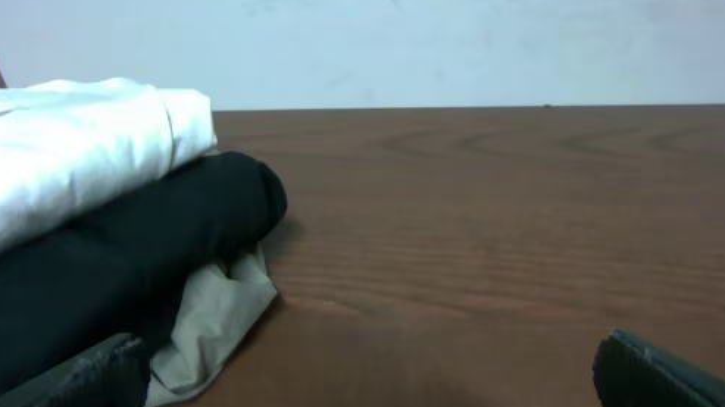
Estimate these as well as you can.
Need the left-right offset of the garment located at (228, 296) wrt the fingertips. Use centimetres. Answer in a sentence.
Lining my fingers up with the garment located at (228, 296) takes a sideways move of 9 cm left.
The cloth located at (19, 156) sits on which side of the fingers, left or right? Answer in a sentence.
Relative to my fingers, the cloth located at (19, 156) is on my left.
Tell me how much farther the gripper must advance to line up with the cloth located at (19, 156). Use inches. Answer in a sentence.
The approach-axis offset between the TCP and the cloth located at (19, 156) is 6 in.
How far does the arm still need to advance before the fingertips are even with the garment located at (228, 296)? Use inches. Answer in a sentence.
The garment located at (228, 296) lies ahead of the gripper tips, along the gripper axis, by 6 in.
